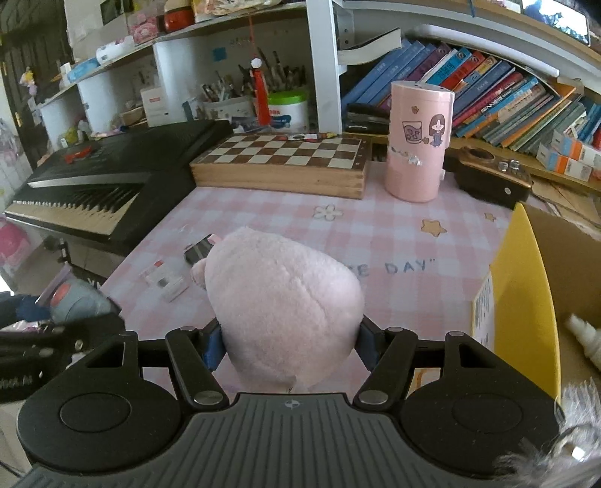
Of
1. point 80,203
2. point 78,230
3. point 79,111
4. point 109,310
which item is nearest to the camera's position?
point 109,310

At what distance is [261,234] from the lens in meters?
0.129

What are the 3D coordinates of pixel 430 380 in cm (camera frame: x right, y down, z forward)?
(10.8, 10.1, 18.0)

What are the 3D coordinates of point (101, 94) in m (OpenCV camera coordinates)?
(-0.657, -0.540, 0.700)

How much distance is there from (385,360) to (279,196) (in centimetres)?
35.6

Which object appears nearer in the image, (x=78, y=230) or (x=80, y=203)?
(x=78, y=230)

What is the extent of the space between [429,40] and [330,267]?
53.5 centimetres

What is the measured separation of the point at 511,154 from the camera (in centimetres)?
41.1

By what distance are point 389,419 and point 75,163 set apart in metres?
0.905

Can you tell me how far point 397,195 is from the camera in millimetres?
374

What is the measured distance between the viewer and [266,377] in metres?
0.101

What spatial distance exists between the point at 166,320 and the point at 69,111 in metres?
1.247

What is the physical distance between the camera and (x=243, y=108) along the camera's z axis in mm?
650

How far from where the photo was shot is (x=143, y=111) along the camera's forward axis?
0.730 metres

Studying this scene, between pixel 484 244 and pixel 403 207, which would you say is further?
pixel 403 207

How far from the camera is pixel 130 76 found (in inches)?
30.87

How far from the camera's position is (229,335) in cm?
10.7

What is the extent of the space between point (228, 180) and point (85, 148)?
2.013 ft

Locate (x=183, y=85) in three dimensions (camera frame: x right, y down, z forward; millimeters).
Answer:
(-285, -440, 620)

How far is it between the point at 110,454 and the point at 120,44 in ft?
2.955

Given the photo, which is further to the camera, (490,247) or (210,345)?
(490,247)

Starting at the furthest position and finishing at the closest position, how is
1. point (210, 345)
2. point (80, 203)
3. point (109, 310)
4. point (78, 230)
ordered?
point (80, 203) → point (78, 230) → point (109, 310) → point (210, 345)

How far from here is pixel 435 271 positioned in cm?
27.0
